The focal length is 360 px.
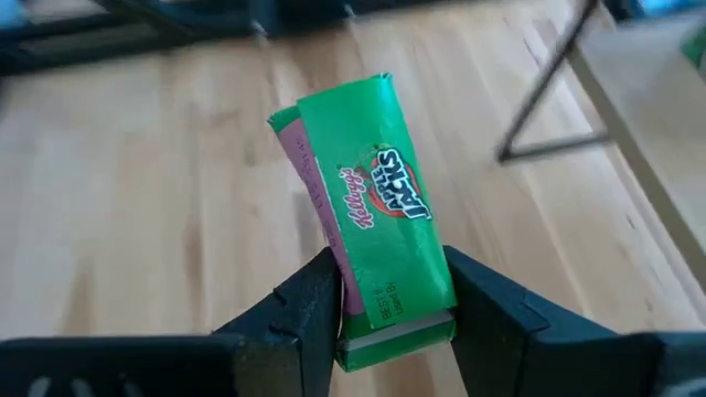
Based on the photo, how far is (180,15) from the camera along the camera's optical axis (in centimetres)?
40.4

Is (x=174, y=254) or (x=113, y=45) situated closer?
(x=174, y=254)

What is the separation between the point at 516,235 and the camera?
320mm

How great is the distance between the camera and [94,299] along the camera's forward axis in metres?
0.312

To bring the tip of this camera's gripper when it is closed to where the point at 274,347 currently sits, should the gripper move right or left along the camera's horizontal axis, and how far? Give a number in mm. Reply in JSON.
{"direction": "left", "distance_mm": 23}

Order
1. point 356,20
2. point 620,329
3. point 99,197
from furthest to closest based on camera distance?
point 356,20 → point 99,197 → point 620,329

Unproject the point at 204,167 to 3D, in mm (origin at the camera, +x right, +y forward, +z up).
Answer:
(-158, 363, 32)

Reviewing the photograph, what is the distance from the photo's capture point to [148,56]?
0.429 m

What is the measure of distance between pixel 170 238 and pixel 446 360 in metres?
0.266

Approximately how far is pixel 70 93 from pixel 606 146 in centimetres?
58.7

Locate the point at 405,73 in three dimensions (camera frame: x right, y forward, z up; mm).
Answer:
(51, 402, 141)

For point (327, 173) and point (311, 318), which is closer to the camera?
point (311, 318)

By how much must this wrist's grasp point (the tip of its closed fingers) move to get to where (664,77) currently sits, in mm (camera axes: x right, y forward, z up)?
(164, 94, 88)

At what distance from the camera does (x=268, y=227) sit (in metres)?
0.333

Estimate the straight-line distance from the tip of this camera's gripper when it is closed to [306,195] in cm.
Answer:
24.5

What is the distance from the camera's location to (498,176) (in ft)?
1.132

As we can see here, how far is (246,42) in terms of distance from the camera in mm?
432

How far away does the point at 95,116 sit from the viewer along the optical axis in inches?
15.55

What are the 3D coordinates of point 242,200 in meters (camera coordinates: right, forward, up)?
(-0.114, 0.345, -0.001)

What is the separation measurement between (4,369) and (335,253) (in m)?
0.060

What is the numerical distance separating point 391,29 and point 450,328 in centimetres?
41.7

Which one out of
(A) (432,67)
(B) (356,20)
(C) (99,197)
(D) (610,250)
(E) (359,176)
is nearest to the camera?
(E) (359,176)

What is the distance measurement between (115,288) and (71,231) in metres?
0.080

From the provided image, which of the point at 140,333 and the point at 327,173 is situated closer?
the point at 327,173

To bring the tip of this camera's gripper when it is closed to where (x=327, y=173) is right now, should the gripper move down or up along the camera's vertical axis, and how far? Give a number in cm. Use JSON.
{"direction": "up", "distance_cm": 2.5}

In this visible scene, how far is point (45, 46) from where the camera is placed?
42.1 cm

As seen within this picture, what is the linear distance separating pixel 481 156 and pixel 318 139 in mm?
295
